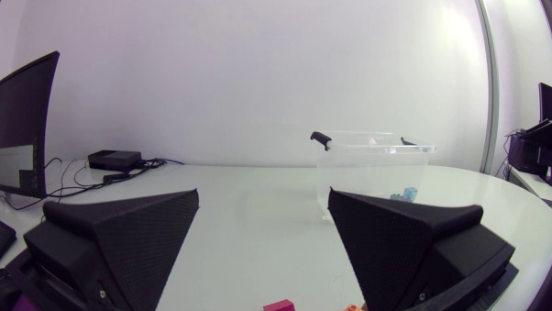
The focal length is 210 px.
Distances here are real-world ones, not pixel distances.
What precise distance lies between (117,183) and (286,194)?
21.57 inches

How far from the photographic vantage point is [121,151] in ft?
2.338

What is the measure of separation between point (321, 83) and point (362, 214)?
2.429ft

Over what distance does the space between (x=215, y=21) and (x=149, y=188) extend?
644 millimetres

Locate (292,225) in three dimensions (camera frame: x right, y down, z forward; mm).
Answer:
(35, 149, 426)

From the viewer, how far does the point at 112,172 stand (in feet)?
2.041

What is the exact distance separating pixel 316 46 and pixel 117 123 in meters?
0.910

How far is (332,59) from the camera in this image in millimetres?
716

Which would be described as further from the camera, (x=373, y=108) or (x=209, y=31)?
(x=373, y=108)

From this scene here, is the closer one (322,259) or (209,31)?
(322,259)

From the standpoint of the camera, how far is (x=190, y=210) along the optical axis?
3.57 inches

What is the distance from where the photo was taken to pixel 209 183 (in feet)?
2.052

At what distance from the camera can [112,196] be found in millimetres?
453

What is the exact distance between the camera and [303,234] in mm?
395

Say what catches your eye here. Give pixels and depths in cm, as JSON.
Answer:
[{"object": "container", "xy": [371, 165], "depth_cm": 39.3}]

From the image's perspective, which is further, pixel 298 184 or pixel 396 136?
pixel 298 184

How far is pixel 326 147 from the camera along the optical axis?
39.3 cm

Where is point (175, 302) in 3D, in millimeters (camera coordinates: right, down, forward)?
(-130, 203, 206)
